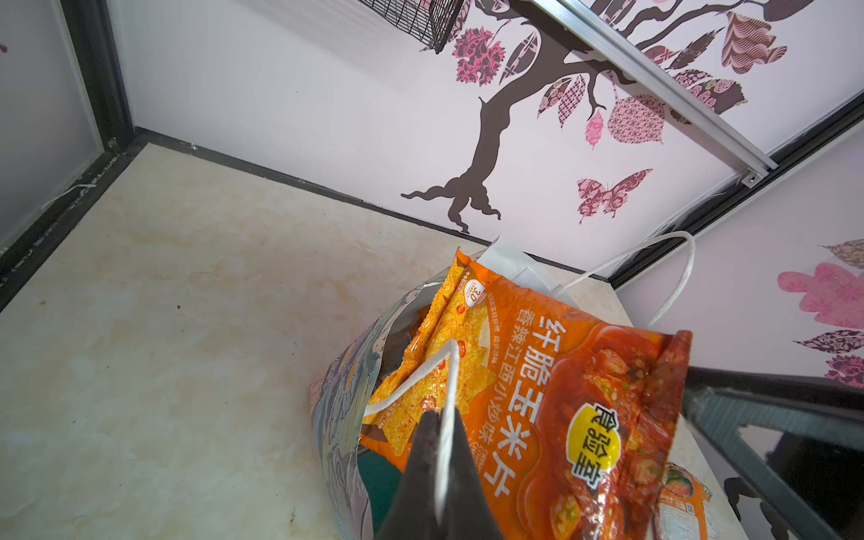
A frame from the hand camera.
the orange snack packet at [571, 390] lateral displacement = 3 inches to the right
